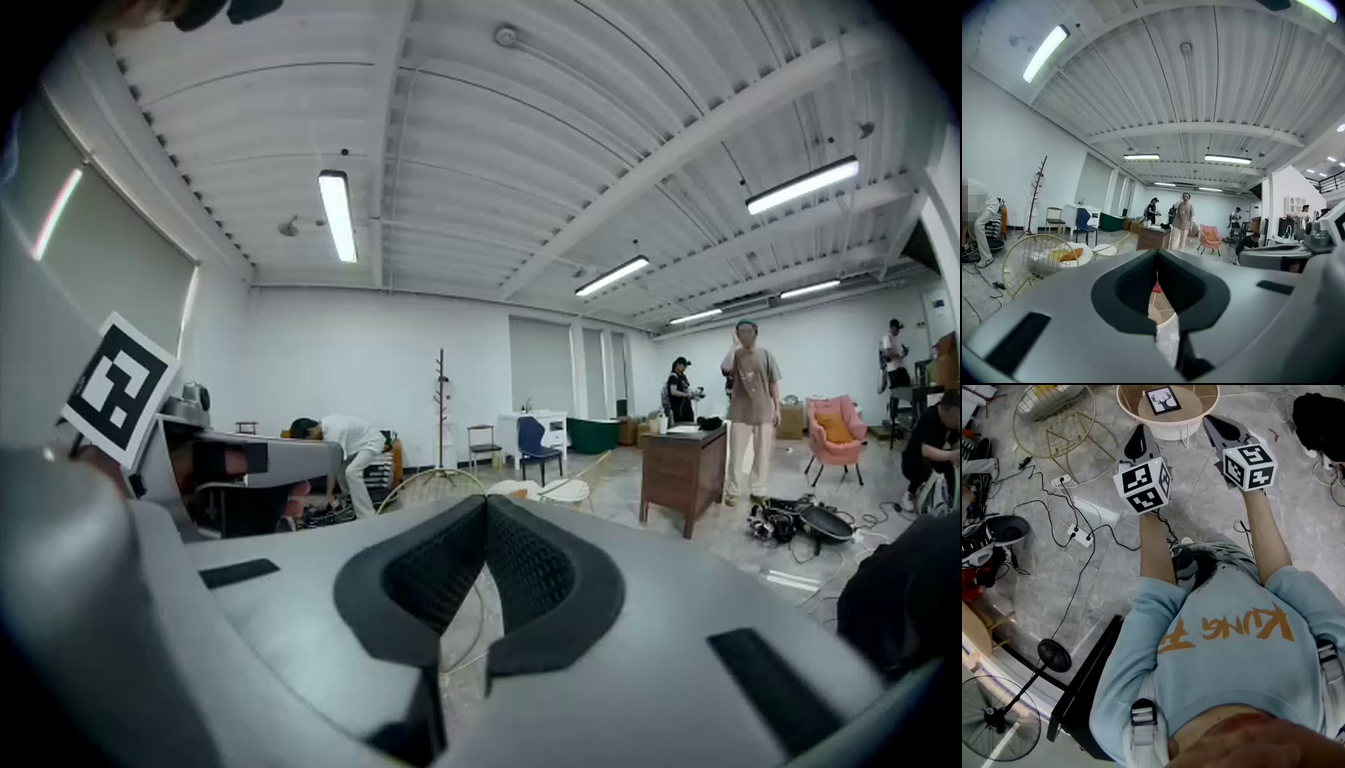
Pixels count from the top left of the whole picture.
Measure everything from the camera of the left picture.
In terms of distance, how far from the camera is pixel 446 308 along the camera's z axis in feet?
12.465

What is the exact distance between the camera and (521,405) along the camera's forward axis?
4.192 m

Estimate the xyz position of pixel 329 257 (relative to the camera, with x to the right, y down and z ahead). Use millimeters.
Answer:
(-2019, -1685, 2640)

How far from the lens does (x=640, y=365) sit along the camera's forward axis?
16.427 feet

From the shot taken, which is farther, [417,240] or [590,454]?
[590,454]

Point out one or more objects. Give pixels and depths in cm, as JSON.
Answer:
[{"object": "wooden desk", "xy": [683, 470], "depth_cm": 131.6}]

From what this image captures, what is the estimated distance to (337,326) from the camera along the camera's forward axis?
3.212m

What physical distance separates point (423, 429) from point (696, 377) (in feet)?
19.224

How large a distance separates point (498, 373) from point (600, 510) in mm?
2631

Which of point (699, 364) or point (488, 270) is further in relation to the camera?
point (699, 364)

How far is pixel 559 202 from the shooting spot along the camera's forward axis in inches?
76.17

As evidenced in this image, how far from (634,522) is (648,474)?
1.422 feet

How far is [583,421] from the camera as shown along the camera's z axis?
3833 mm

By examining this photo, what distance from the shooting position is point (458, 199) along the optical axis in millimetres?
1932

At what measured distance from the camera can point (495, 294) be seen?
12.733 feet

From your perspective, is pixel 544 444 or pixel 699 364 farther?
pixel 699 364

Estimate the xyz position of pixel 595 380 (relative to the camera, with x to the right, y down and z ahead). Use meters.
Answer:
(2.530, -0.050, 4.887)

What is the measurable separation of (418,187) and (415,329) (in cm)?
213.5
